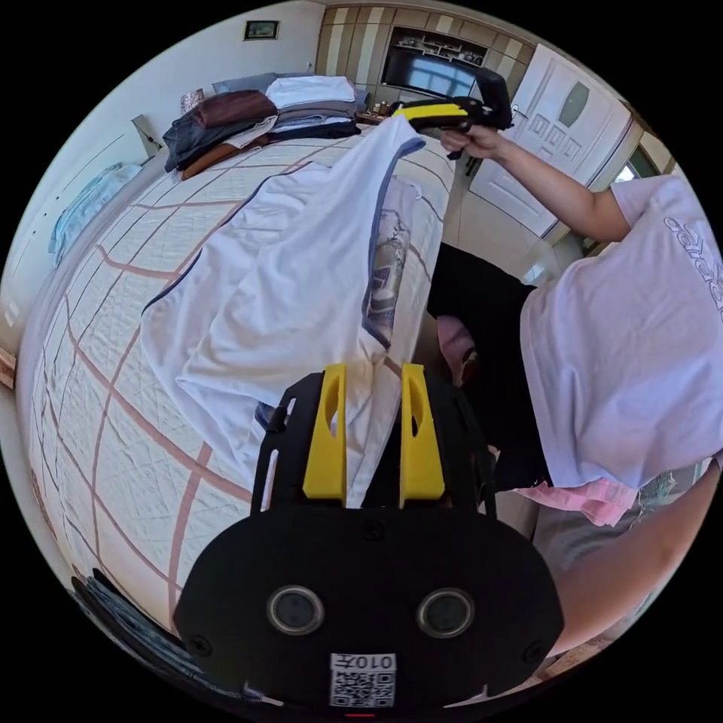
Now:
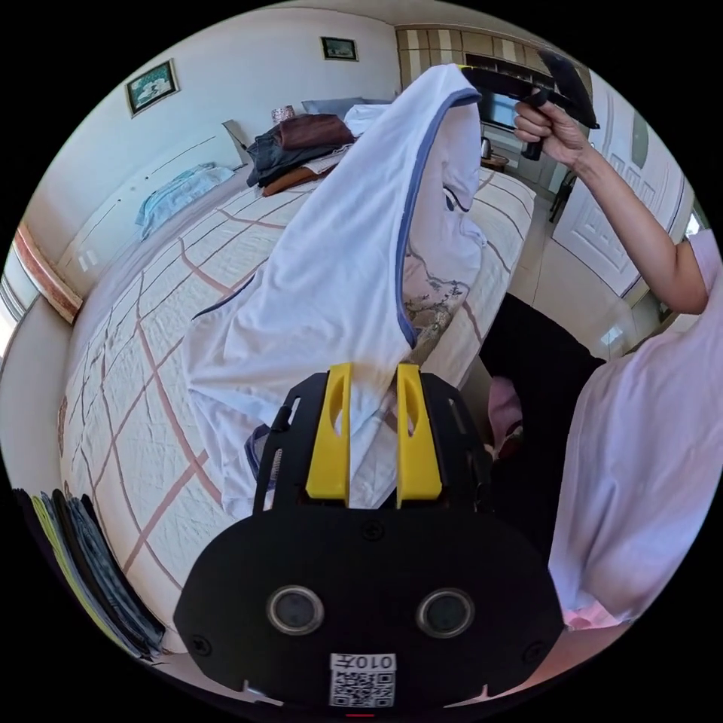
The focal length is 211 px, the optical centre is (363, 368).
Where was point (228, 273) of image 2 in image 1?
[166, 258]
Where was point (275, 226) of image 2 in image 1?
[206, 203]
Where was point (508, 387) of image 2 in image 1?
[455, 322]
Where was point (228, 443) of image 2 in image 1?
[232, 426]
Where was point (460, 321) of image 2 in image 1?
[413, 264]
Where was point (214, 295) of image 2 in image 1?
[157, 284]
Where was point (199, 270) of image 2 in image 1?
[130, 267]
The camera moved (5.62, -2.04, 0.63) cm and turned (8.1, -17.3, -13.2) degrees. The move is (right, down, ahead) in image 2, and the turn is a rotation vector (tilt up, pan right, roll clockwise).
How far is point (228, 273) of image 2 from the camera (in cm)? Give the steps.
Match in image 1: (166, 258)
Lens distortion: too large to triangulate
Estimated depth ≈ 30.4 cm
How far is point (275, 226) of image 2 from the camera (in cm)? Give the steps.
Match in image 1: (206, 203)
Lens distortion: too large to triangulate
Estimated depth ≈ 35.9 cm
